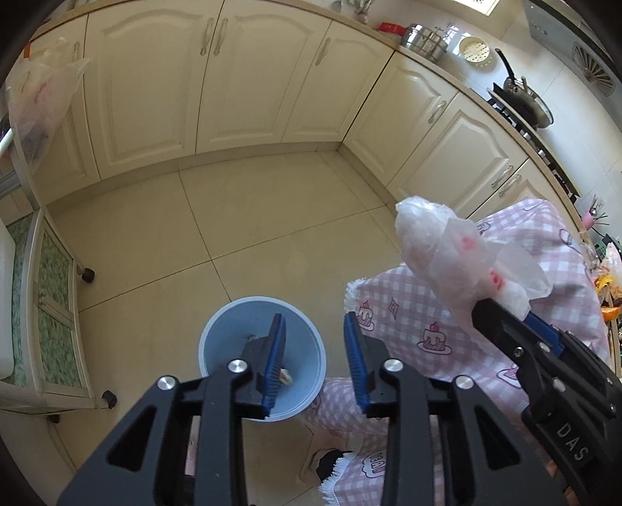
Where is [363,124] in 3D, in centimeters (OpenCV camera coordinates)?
(27.7, -75.2, 115.7)

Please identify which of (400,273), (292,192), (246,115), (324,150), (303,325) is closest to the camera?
(400,273)

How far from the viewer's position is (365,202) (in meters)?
1.205

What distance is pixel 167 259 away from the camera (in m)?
0.681

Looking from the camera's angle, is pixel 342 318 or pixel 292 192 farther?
pixel 292 192

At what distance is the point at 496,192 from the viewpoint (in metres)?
0.750

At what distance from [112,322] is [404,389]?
2.558 ft

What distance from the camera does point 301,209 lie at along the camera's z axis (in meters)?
1.011

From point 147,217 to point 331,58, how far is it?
3.184 ft

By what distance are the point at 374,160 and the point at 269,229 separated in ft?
2.396

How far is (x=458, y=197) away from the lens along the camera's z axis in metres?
0.908

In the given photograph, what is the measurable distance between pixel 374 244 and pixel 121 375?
3.588ft

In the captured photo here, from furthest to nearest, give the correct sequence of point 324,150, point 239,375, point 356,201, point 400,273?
point 324,150 > point 356,201 > point 400,273 > point 239,375

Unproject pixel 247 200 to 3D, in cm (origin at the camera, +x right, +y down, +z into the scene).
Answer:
(-26.6, -24.2, 92.8)

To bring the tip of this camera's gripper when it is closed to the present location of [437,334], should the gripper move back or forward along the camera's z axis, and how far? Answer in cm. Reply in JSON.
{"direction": "forward", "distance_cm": 14.1}

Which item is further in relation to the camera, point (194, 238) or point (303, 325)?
point (194, 238)

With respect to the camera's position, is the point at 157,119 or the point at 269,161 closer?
the point at 157,119

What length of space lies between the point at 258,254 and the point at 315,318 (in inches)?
11.49

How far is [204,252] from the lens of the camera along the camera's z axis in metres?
0.748

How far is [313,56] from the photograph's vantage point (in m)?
0.699

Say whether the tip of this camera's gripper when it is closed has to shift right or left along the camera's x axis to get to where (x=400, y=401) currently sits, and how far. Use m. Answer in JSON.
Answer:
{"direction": "right", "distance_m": 0.027}

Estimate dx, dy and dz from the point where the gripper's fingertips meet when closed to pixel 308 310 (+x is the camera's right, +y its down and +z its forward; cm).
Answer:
(-1.7, 12.9, 65.2)

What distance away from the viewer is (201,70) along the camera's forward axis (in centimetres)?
54.2

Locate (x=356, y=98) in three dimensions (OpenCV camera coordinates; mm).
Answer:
(224, -843, 1029)

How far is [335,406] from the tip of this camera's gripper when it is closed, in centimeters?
32.3

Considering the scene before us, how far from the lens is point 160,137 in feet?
2.226

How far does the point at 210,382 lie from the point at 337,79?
1.185 m
